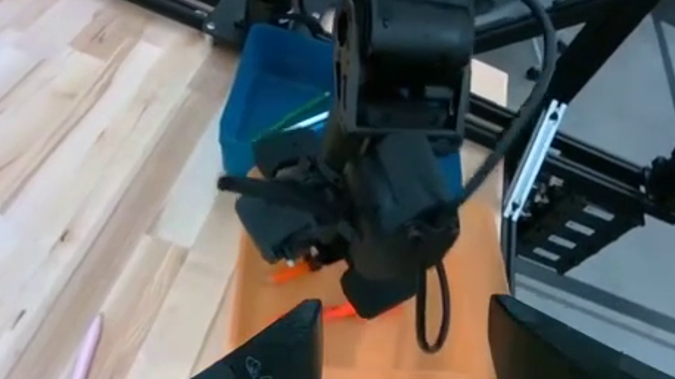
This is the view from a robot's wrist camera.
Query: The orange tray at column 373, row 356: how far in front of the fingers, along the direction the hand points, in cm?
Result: 28.5
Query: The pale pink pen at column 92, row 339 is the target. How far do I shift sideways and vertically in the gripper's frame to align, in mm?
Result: 225 to the left, then 153 down
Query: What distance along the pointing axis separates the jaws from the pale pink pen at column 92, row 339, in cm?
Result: 22.9
